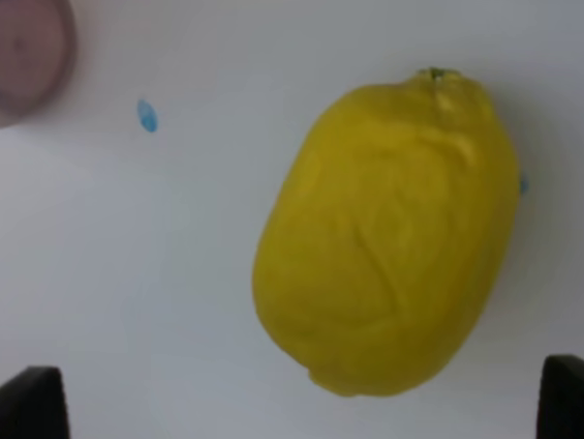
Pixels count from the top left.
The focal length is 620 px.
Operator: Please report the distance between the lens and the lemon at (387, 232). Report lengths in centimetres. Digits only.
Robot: 14.6
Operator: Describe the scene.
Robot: A yellow lemon lies on a pale surface that has small blue marks on it. Part of a round, dull pink object shows in the top left corner, and dark gripper tips appear at the bottom left and right edges.
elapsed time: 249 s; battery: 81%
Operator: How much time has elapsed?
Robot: 249 seconds
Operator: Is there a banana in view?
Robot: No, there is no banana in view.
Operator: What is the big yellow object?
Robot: It looks like a lemon, possibly a fake one.
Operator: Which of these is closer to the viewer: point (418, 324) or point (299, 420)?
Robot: point (418, 324)
